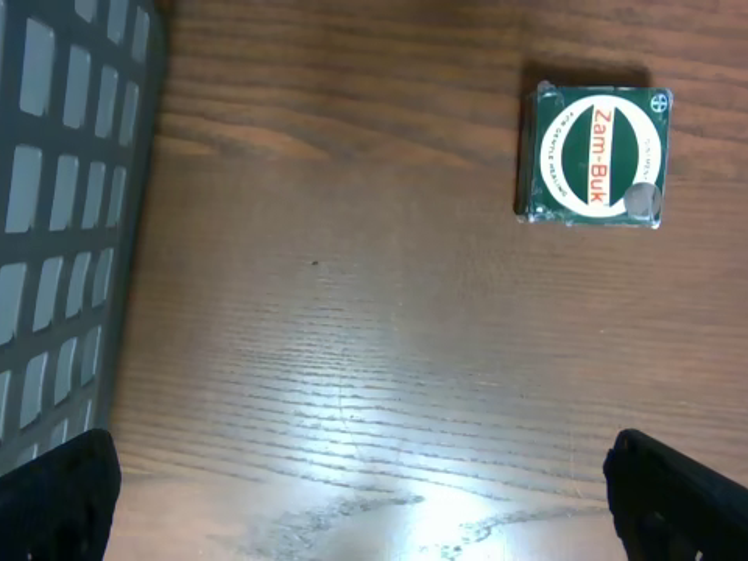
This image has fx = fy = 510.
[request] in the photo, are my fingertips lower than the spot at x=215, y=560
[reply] no
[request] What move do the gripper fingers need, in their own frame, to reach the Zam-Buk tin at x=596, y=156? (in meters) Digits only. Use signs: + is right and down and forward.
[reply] (+0.111, -0.022, +0.165)
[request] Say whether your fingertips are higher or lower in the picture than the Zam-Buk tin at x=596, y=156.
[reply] lower
